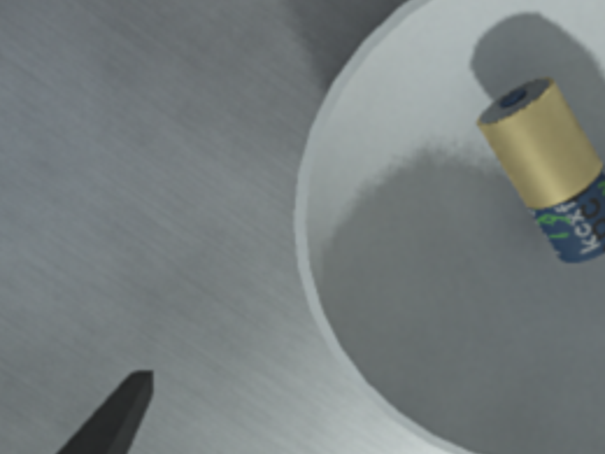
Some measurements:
Let me know the depth of the battery located at x=557, y=171. 0.235 m.
How far is the spot at x=217, y=89 from where the picture was taken? 0.270 m.
The spot at x=217, y=89 and the battery located at x=557, y=171: distance? 0.108 m.
From where this photo was taken, how far away is the spot at x=50, y=22? 0.269 m.
What's the distance to the spot at x=426, y=408 from the camera position? 0.253 m.
